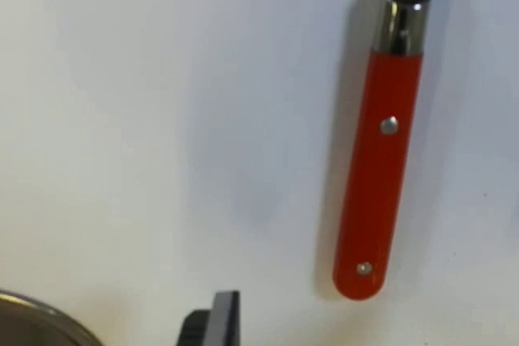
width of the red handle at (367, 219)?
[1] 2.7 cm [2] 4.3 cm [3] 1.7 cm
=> [3] 1.7 cm
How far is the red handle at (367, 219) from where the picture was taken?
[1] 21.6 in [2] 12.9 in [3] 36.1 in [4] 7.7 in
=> [4] 7.7 in
